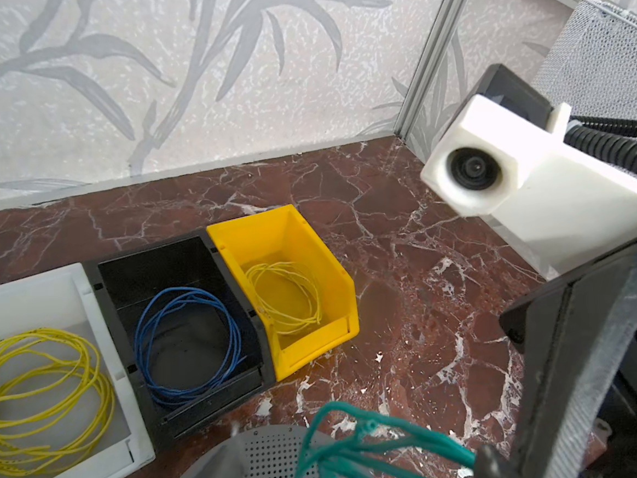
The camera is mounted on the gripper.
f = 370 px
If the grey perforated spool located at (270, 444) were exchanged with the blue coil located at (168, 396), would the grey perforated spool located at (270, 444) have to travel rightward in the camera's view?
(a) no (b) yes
(a) no
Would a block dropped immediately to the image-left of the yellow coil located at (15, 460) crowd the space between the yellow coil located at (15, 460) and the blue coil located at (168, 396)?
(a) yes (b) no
(b) no
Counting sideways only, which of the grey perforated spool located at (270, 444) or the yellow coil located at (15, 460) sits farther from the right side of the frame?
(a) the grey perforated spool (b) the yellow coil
(b) the yellow coil
